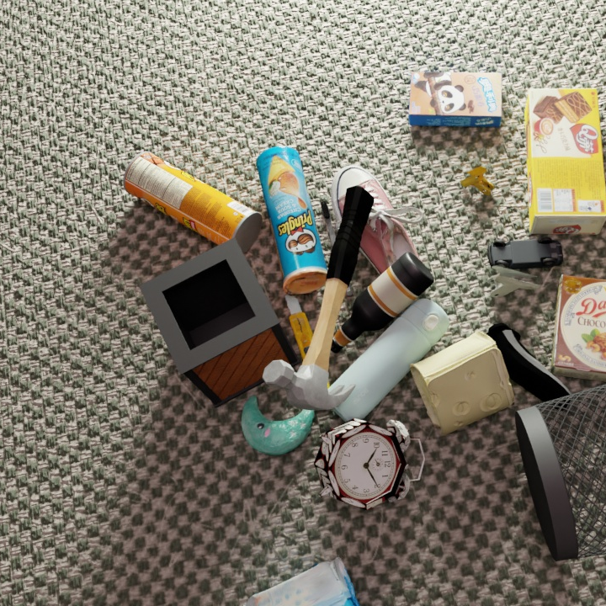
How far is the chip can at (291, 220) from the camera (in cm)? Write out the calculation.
Edge pixels: (276, 146), (308, 293)
Real size parallel to the image plane: about 23.0 cm
Size in pixels = sqrt((308 - 276)^2 + (293 - 146)^2) = 150 px
Focal length: about 770 px
Distance from the camera = focal length * real size / size in pixels = 770 * 23.0 / 150 = 118.1 cm
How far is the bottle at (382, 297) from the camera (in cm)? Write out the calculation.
Edge pixels: (331, 349), (424, 263)
Real size parallel to the image plane: about 18.1 cm
Size in pixels = sqrt((424 - 331)^2 + (349 - 263)^2) = 127 px
Distance from the camera = focal length * real size / size in pixels = 770 * 18.1 / 127 = 109.7 cm
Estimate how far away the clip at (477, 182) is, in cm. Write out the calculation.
Edge pixels: (461, 180), (491, 191)
Real size parallel to the image plane: about 5.1 cm
Size in pixels = sqrt((491 - 461)^2 + (191 - 180)^2) = 32 px
Distance from the camera = focal length * real size / size in pixels = 770 * 5.1 / 32 = 122.7 cm
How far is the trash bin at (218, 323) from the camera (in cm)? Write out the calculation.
Edge pixels: (186, 261), (250, 389)
Real size parallel to the image plane: about 19.9 cm
Size in pixels = sqrt((250 - 186)^2 + (389 - 261)^2) = 143 px
Distance from the camera = focal length * real size / size in pixels = 770 * 19.9 / 143 = 107.2 cm
